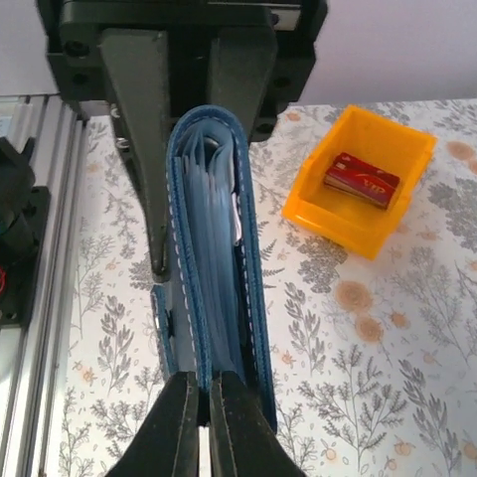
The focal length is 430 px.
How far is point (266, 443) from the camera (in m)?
0.06
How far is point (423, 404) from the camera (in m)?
0.41
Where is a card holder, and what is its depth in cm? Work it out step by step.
Location: (210, 318)
Endpoints: (188, 111), (215, 374)
Span in the image = √((215 - 188)² + (374 - 111)²) = 264 px
Real span ≈ 5.8 cm
Distance from the camera = focal length · real span / span in the image = 430 · 5.8 / 264 = 9.4 cm
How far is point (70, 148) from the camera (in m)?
0.62
